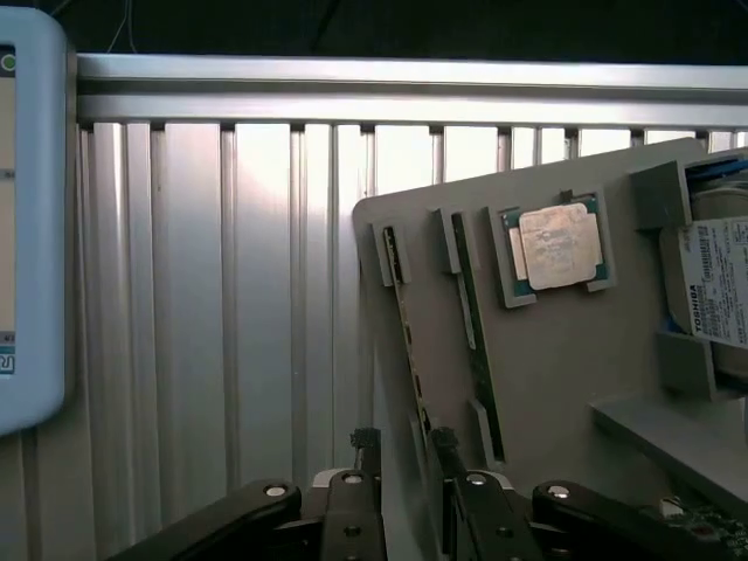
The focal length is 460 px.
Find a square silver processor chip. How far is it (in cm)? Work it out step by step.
Location: (556, 251)
Opposite edges: (513, 253), (598, 239)
Size in pixels = sqrt((598 - 513)**2 + (253 - 239)**2) = 86 px
Real size ~ 4.8 cm
Depth = focal length * real size / size in pixels = 460 * 4.8 / 86 = 25.7 cm
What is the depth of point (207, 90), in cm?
26.0
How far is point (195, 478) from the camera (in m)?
0.272
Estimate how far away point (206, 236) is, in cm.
26.4
